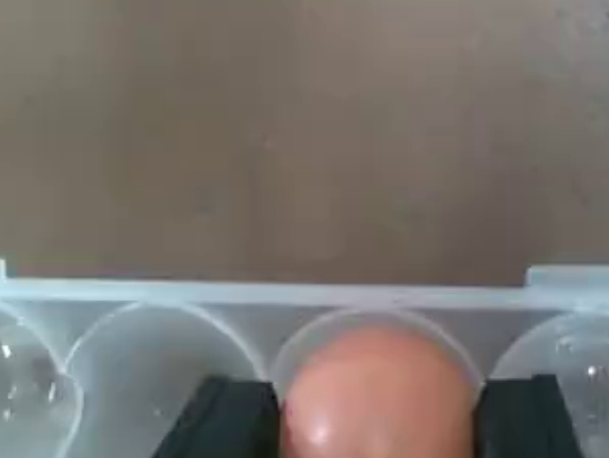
pixel (x=495, y=401) to the smooth orange-brown egg located at (x=372, y=438) dist: 2.1 cm.
the smooth orange-brown egg located at (x=372, y=438) range from camera: 12.9 cm.
foreground pick, pixel (x=513, y=203) vs pixel (x=456, y=438): Pixel (x=456, y=438).
pixel (x=13, y=295) to pixel (x=513, y=203) straight line: 11.4 cm.
farther of pixel (x=526, y=393) and pixel (x=603, y=371): Pixel (x=603, y=371).
which farther pixel (x=495, y=401) vs pixel (x=434, y=70): Pixel (x=434, y=70).
pixel (x=13, y=295) depth from viewpoint: 18.6 cm.
pixel (x=526, y=393) distance from pixel (x=434, y=70): 8.4 cm.
